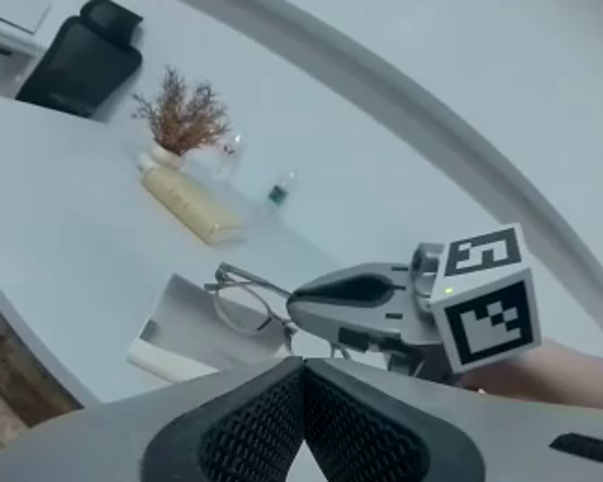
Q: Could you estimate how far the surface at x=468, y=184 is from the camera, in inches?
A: 41.6
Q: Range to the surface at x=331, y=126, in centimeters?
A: 106.6
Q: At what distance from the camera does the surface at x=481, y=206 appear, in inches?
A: 42.0
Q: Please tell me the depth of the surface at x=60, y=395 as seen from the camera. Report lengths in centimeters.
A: 17.6
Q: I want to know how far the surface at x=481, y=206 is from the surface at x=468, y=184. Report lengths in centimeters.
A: 11.2
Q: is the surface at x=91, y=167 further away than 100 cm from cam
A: No
